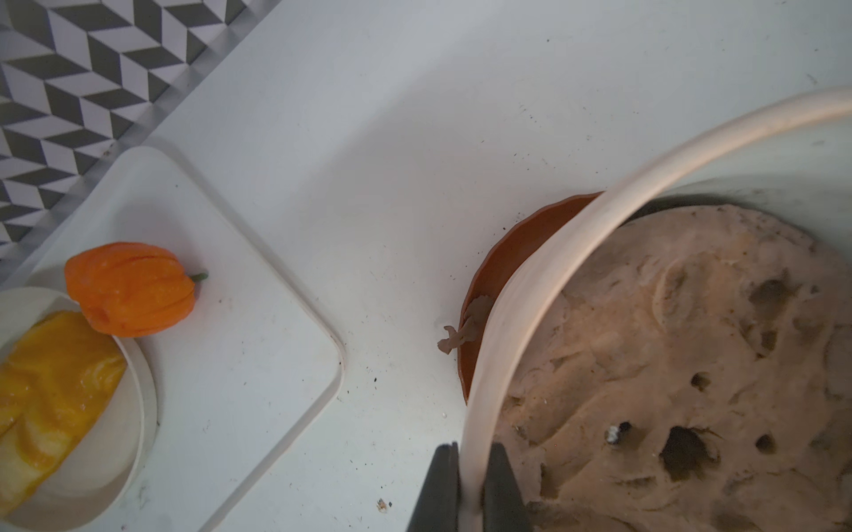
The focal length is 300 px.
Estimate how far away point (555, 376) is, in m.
0.116
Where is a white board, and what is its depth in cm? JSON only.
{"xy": [221, 346], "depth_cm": 24.7}
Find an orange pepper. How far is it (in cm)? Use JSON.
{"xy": [128, 289], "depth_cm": 20.2}
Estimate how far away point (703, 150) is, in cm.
7.4
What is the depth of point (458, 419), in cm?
22.4
